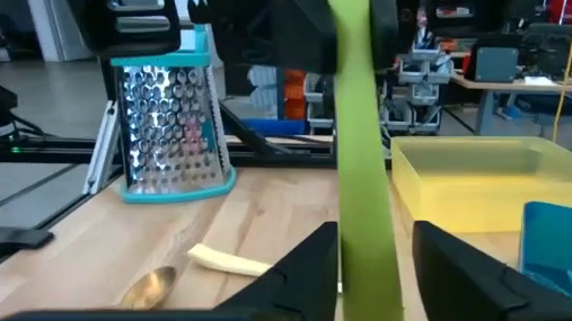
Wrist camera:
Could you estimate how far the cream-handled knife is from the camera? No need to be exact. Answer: Around 36cm.
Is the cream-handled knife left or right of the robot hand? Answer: That's left.
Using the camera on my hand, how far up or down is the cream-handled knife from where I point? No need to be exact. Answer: The cream-handled knife is 15cm down.
